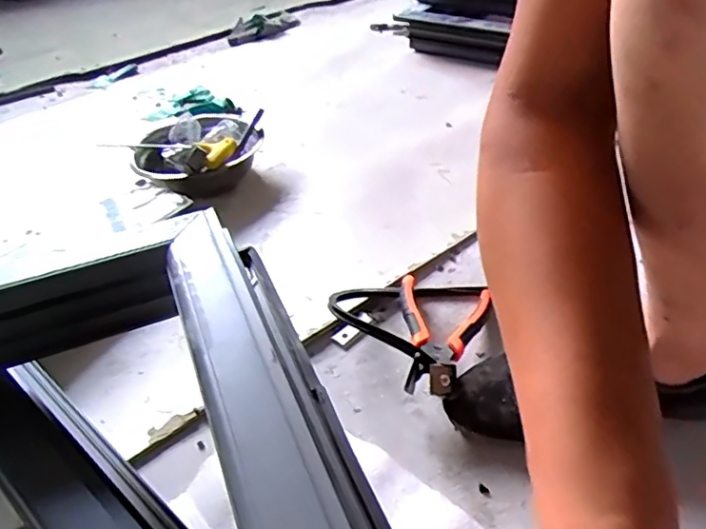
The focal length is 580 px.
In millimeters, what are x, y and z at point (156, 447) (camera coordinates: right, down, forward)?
(-167, 156, 496)

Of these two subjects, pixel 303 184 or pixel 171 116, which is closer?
pixel 303 184

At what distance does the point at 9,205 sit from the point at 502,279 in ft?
2.514

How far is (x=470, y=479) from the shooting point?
1.503 ft

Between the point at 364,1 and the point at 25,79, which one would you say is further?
the point at 364,1

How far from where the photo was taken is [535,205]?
28.4 centimetres

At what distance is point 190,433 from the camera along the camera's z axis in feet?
1.667

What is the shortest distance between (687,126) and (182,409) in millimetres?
450

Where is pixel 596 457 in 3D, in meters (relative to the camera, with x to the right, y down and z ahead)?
(0.099, 0.078, 0.237)

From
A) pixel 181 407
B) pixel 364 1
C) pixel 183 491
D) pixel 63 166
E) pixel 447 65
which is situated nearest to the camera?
pixel 183 491

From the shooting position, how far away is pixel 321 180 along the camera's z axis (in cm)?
82.1

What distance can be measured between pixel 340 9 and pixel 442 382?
1244 millimetres

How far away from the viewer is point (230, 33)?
1310mm

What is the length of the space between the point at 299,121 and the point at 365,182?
18.3 cm

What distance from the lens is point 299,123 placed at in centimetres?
91.9

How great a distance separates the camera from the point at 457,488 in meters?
0.452

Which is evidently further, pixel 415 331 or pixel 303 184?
pixel 303 184

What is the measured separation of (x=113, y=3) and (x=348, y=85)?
0.974m

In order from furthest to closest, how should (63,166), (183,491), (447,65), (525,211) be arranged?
1. (447,65)
2. (63,166)
3. (183,491)
4. (525,211)

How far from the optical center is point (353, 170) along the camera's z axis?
834mm

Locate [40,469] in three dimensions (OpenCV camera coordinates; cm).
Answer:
(-17.5, 11.5, 32.7)

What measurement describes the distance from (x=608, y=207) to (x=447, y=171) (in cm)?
54.7

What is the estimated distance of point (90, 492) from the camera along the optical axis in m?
0.309
